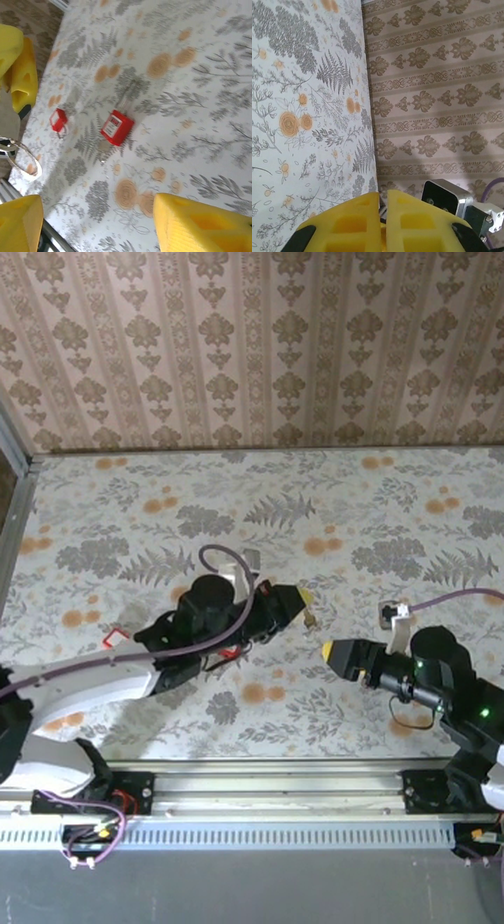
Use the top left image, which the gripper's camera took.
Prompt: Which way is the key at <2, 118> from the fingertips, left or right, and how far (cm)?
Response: left by 4.7

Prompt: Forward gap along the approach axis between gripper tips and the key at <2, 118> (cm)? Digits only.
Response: 2.3

